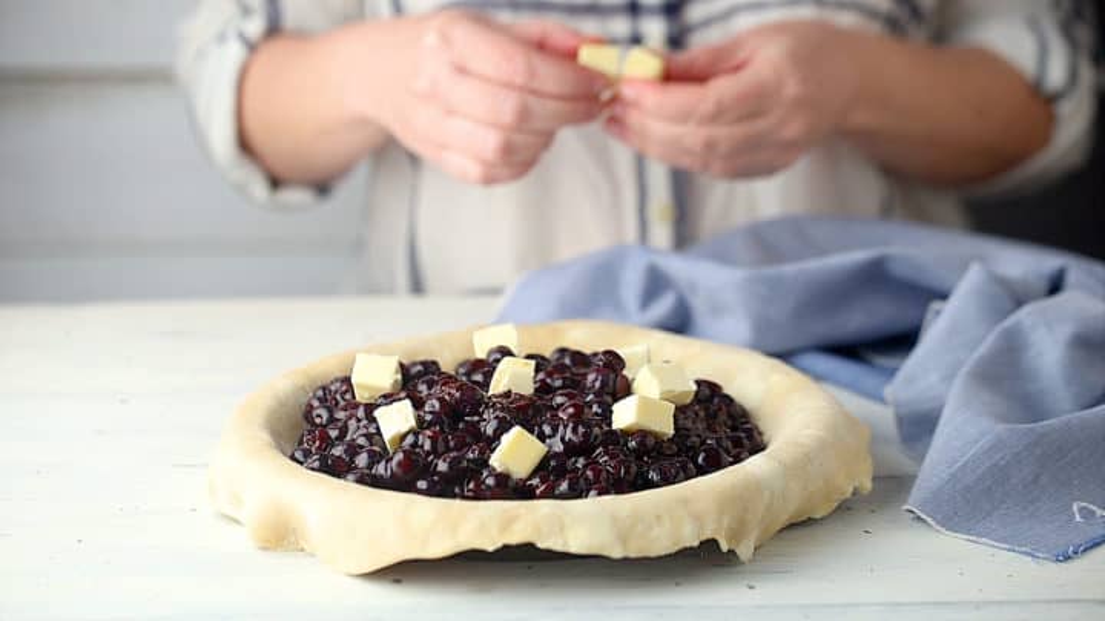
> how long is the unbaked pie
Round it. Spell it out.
Eleven inches.
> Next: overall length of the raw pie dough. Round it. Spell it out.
Eleven inches.
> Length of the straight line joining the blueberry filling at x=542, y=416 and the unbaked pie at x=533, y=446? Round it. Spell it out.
One inch.
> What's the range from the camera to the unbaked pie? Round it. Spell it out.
Thirty-five inches.
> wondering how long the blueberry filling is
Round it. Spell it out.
Eight inches.
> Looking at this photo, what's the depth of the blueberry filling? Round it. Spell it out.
Thirty-six inches.
